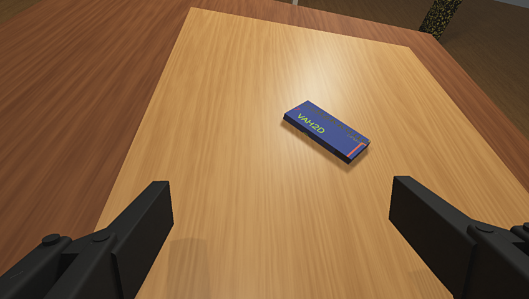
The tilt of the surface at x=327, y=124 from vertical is 90°.
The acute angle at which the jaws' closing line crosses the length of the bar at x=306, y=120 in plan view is 44°.
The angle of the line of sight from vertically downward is 47°.
